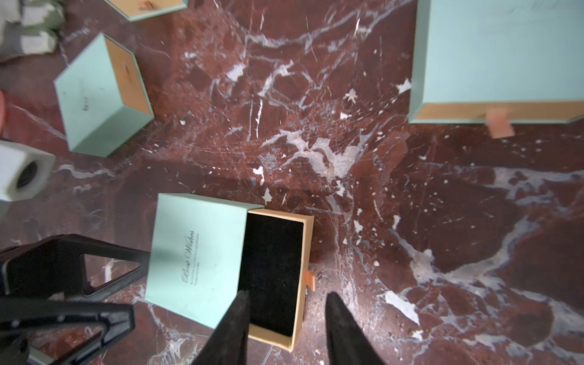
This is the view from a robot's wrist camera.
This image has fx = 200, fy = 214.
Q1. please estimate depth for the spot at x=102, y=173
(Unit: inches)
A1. 10.3

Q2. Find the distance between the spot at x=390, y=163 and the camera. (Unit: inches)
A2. 6.4

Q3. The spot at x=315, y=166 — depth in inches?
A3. 7.1

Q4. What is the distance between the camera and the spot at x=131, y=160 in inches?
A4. 9.8

